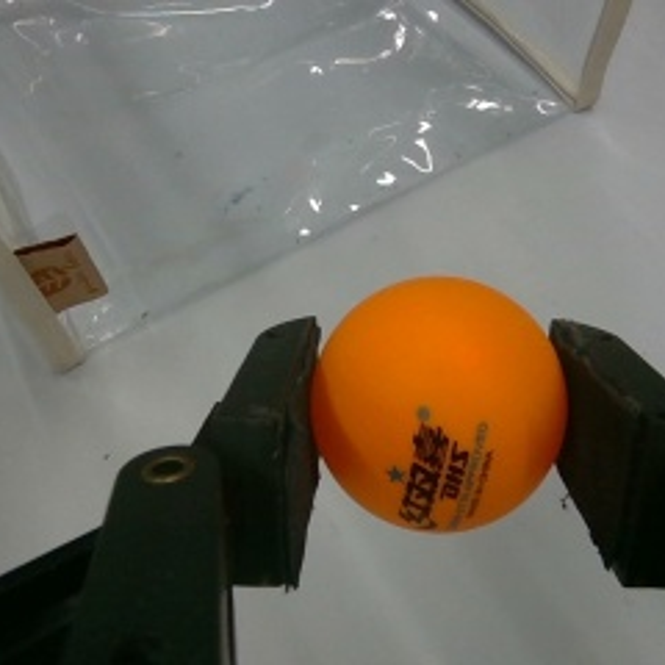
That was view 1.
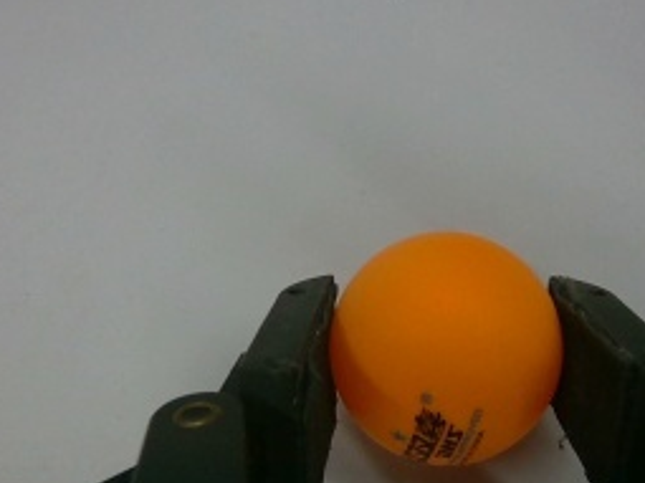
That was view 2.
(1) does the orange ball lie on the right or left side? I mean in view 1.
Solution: Right
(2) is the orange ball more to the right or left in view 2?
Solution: Right
